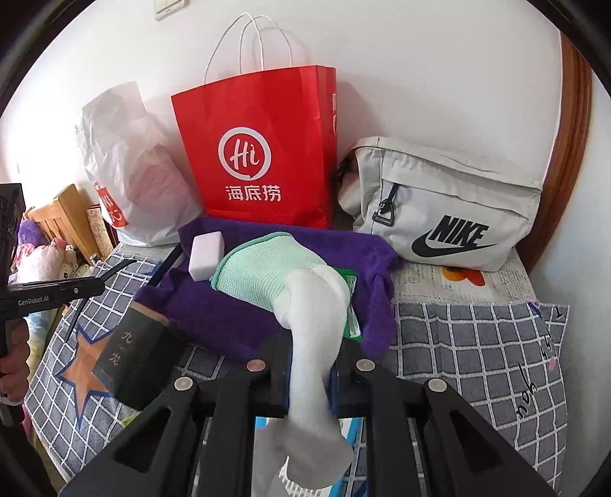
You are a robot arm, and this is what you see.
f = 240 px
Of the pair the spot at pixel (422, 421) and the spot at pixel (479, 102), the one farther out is the spot at pixel (479, 102).
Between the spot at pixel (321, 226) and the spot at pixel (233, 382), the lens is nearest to the spot at pixel (233, 382).
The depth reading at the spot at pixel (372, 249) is thirty-three centimetres.
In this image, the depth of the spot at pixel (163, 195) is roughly thirty-four centimetres.
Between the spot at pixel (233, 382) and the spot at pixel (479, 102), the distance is forty-nine centimetres.
